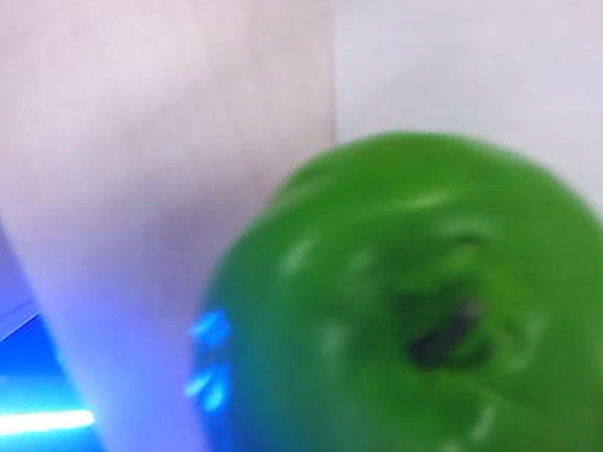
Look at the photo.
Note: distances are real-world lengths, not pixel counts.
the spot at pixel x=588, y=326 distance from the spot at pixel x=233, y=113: 4.5 inches
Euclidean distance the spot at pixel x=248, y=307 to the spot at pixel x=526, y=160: 3.6 inches
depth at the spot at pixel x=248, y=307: 4.0 inches
